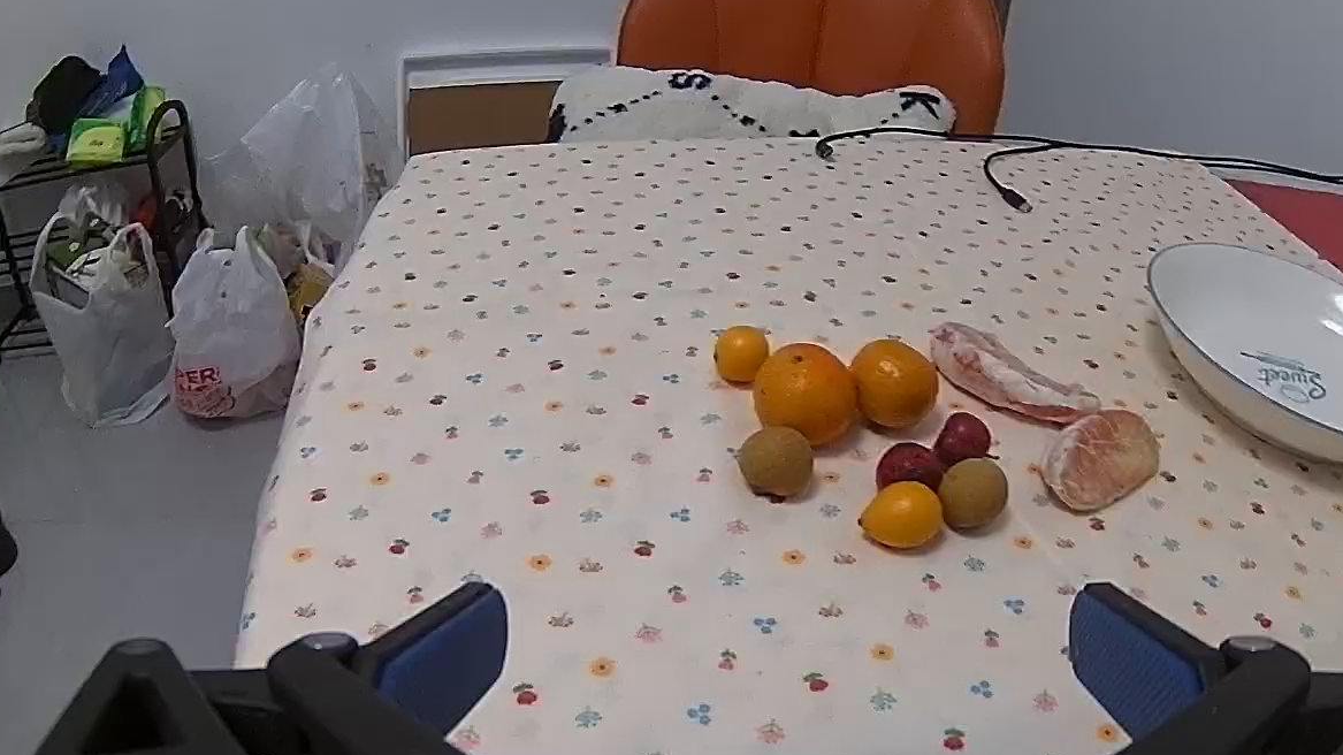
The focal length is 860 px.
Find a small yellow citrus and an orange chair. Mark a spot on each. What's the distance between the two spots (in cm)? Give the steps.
Small yellow citrus: at (900, 515), depth ≈ 30.0 cm
Orange chair: at (814, 12), depth ≈ 102.2 cm
Offset across the image ≈ 52.6 cm
Depth offset = 102.2 - 30.0 = 72.2 cm
Distance = √(offset across the image² + depth offset²) = √(52.6² + 72.2²) = 89.3 cm
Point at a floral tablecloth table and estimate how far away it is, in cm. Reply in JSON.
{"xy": [572, 311], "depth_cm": 41.3}
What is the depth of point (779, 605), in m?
0.279
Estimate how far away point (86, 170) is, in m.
1.226
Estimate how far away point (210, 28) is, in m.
1.362
